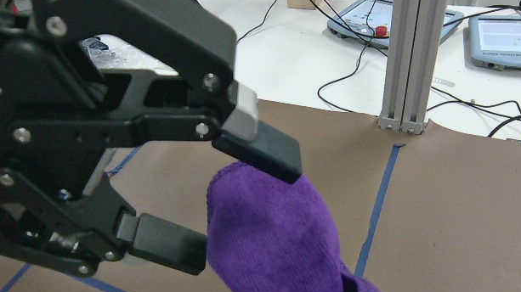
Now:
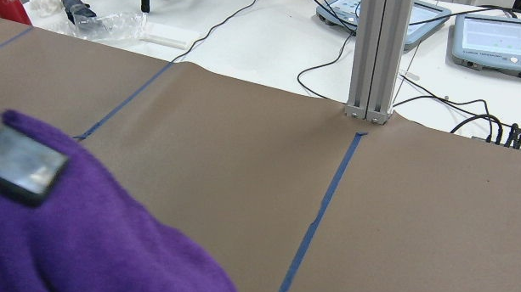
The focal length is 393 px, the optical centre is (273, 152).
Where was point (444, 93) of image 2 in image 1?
[470, 97]
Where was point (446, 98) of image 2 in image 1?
[472, 101]
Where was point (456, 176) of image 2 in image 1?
[505, 182]
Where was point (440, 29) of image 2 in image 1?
[454, 32]
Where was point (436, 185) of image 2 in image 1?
[485, 192]
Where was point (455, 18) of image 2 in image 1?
[468, 20]
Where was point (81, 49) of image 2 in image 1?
hidden
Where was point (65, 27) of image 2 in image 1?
hidden
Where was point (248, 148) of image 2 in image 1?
hidden
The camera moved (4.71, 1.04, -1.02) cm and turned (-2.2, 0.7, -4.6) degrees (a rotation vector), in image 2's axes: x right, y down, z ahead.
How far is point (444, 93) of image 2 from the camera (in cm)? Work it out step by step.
Match in image 1: (470, 97)
Lens distortion: small
Without the rotation = (470, 97) rotated by (2.2, -0.7, 4.6) degrees = (469, 98)
Disparity in x = 469 - 444 = 25 px
Pixels from centre = 469 - 273 = 196 px
Depth = (focal length * move right - pixels from centre * move ahead) / disparity = (393 * 4.71 - 196 * (-1.02)) / 25 = (1851.03 - (-199.92)) / 25 = 2050.95 / 25 = 82.0 cm
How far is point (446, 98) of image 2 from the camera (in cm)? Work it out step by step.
Match in image 1: (472, 101)
Lens distortion: small
Without the rotation = (472, 101) rotated by (2.2, -0.7, 4.6) degrees = (471, 102)
Disparity in x = 471 - 446 = 25 px
Pixels from centre = 471 - 273 = 198 px
Depth = (focal length * move right - pixels from centre * move ahead) / disparity = (393 * 4.71 - 198 * (-1.02)) / 25 = (1851.03 - (-201.96)) / 25 = 2052.99 / 25 = 82.1 cm
